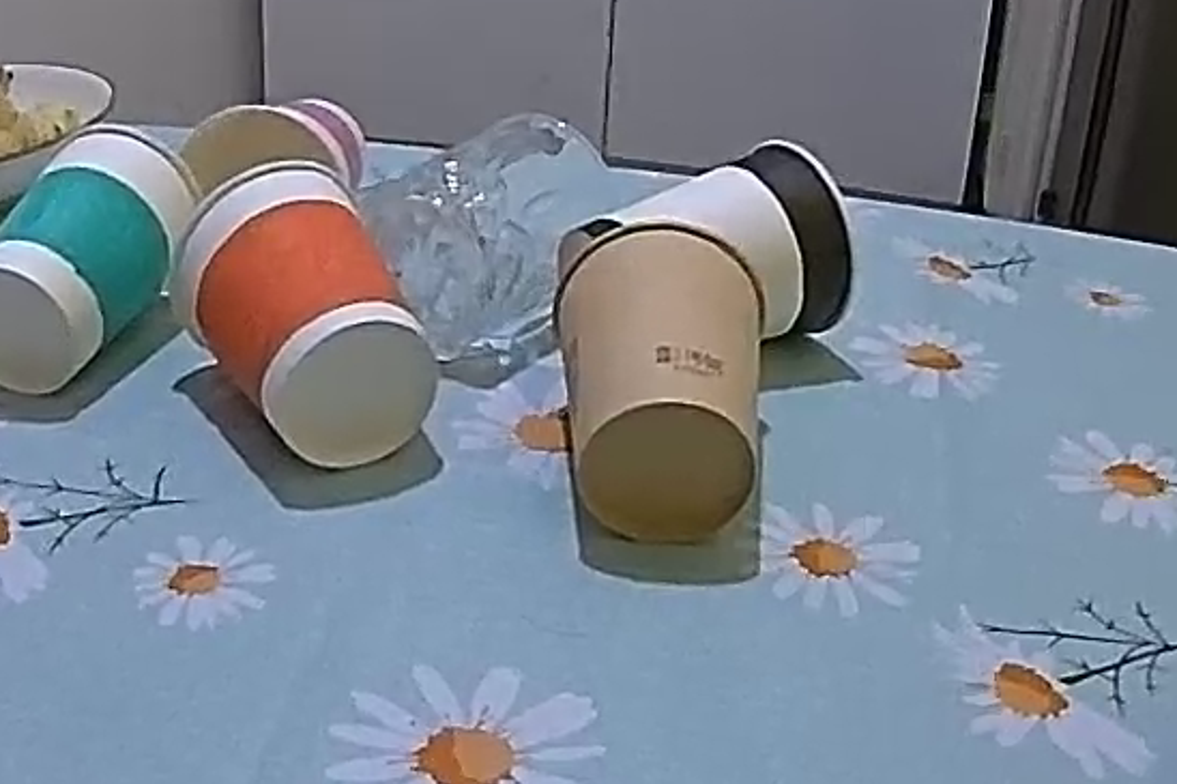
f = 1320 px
After a horizontal flip of the image, would the orange-sleeved cup seen at [286, 291] sit on the left side of the brown paper cup seen at [656, 310]?
[A] no [B] yes
A
From the camera's view, is it untrue that the brown paper cup seen at [656, 310] is not to the left of the orange-sleeved cup seen at [286, 291]?
[A] no [B] yes
A
If the image were cropped to keep only x < width / 2, would the teal-sleeved cup seen at [82, 260] be cut out?
[A] no [B] yes
A
